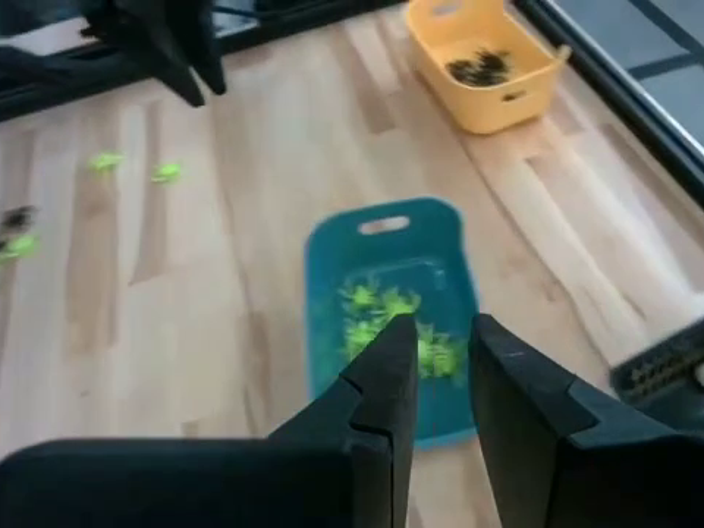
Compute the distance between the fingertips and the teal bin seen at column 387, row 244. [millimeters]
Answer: About 235 mm.
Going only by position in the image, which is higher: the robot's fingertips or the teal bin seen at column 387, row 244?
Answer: The teal bin seen at column 387, row 244.
